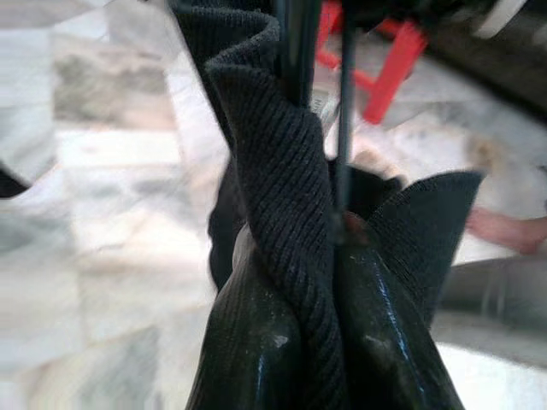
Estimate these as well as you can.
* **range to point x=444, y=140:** 118.3 cm.
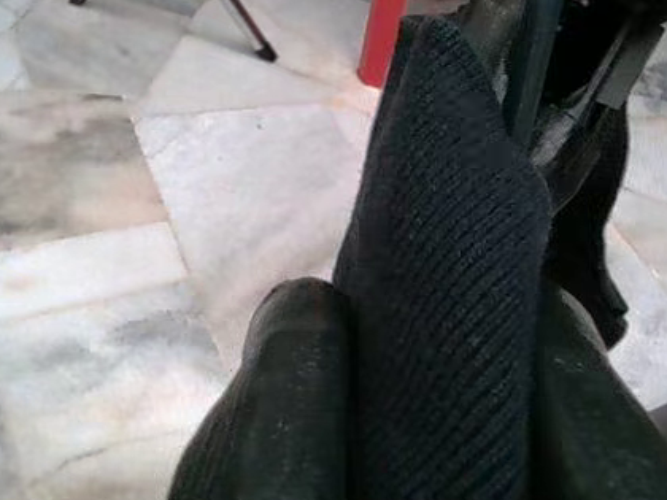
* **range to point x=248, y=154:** 108.8 cm.
